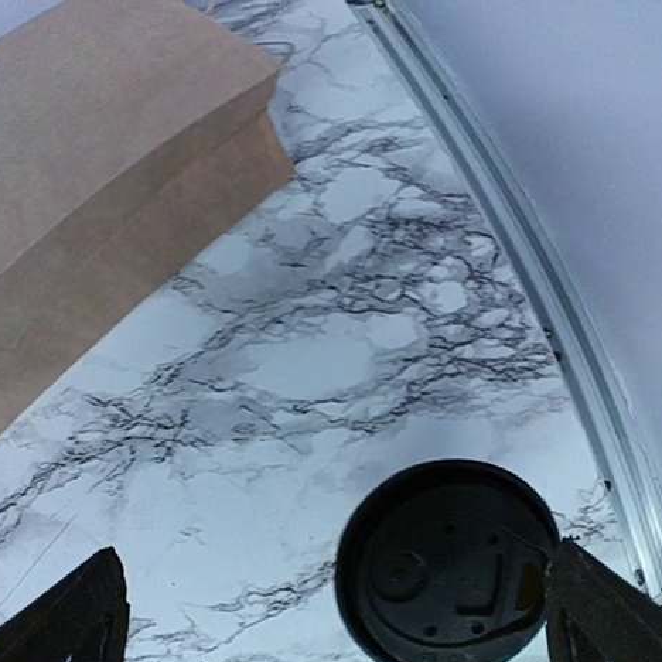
- If the black lid at <443, 555> were knocked straight sideways toward the farther of the photo's left and right edges, which edge would it head for, right or left?
= left
- If the black lid at <443, 555> were nudged toward the picture's centre line, which way would it travel, left or right?
= left
